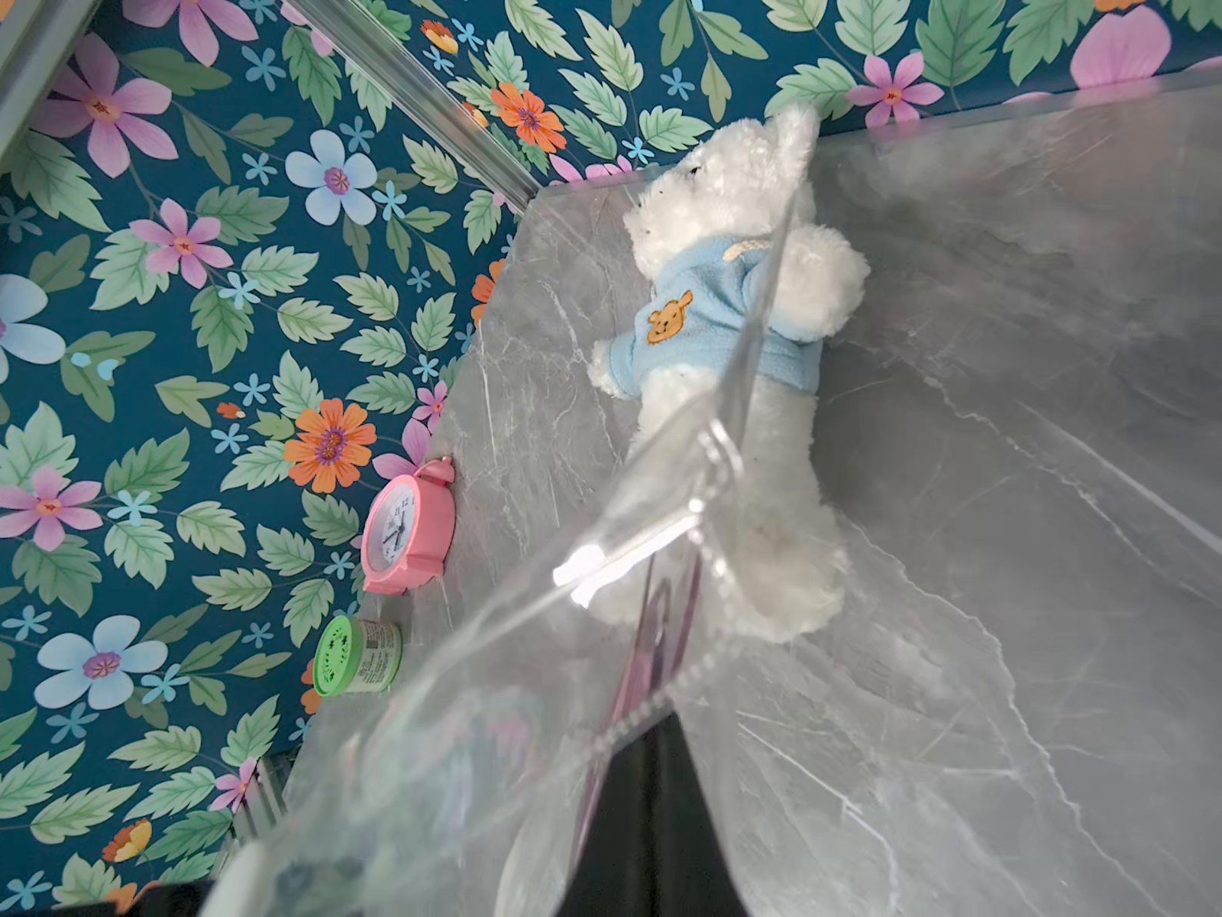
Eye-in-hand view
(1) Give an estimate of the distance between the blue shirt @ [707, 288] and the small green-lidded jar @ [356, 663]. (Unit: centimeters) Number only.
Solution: 45.7
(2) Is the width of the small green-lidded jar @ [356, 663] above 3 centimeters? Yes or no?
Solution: Yes
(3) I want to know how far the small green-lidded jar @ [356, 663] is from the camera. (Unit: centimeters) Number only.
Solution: 48.7
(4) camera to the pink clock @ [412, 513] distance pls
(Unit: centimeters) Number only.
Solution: 51.6
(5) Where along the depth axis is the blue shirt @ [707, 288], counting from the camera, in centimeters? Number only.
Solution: 29.2
